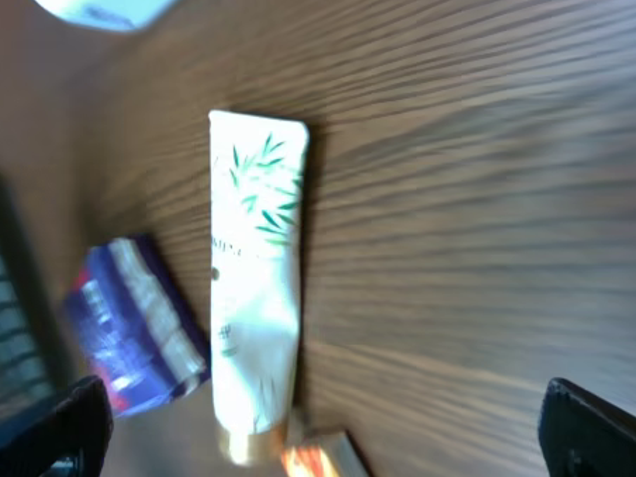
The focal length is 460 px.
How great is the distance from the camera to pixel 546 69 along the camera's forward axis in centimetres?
15.7

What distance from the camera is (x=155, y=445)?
20.86 inches

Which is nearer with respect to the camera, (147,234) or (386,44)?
(386,44)

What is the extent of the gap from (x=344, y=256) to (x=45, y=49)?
0.353 m

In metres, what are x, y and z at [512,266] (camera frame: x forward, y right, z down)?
(0.187, 0.081, 0.012)

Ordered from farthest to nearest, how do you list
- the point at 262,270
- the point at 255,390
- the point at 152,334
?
the point at 152,334 → the point at 255,390 → the point at 262,270

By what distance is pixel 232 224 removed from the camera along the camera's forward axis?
0.239 m

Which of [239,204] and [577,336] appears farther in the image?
[239,204]

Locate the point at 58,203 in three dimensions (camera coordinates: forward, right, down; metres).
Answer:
(0.496, -0.282, -0.038)

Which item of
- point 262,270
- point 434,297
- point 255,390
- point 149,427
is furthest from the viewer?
point 149,427

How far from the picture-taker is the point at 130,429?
1.878ft

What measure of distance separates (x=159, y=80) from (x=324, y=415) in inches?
9.84

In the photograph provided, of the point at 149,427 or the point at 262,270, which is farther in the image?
the point at 149,427

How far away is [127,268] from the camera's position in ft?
1.151

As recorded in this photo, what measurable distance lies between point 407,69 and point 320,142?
61mm

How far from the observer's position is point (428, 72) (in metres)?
0.186

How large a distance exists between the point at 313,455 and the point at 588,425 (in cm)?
22.9

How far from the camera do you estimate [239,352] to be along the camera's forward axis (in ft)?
0.859

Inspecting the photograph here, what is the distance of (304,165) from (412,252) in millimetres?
75

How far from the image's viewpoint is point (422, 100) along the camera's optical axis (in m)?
0.191

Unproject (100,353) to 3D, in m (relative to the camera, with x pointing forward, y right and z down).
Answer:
(0.377, -0.179, 0.095)

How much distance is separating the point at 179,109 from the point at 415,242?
186 mm

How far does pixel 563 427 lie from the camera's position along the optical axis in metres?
0.086
